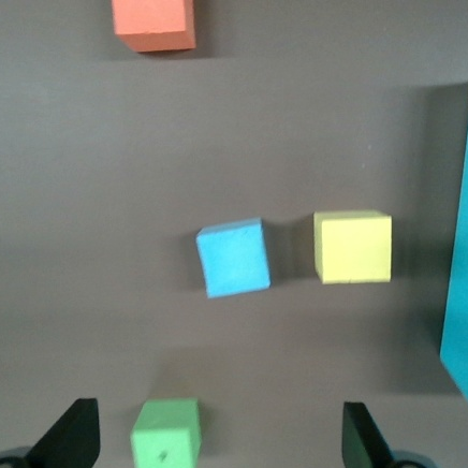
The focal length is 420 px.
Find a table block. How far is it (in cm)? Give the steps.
Location: (233, 254)
Edge pixels: (202, 263), (267, 252)
Span in the image = √((267 - 202)² + (263 - 252)²) = 66 px
Actual span ≈ 6.1 cm
Depth = focal length × actual span / span in the image = 420 × 6.1 / 66 = 38.8 cm
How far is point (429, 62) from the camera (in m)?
0.400
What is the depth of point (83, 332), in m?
0.471
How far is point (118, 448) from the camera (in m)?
0.506
